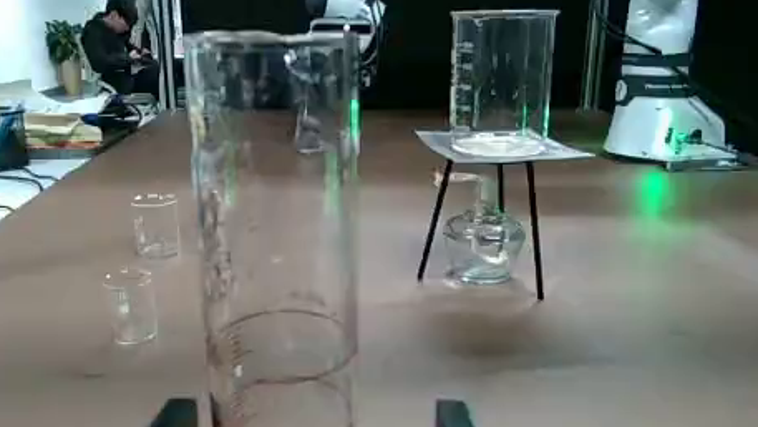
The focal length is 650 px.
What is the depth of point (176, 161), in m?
1.12
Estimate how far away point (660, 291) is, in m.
0.59
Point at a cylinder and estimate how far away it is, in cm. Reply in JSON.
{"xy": [274, 190], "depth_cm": 12.0}
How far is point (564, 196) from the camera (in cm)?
89.9
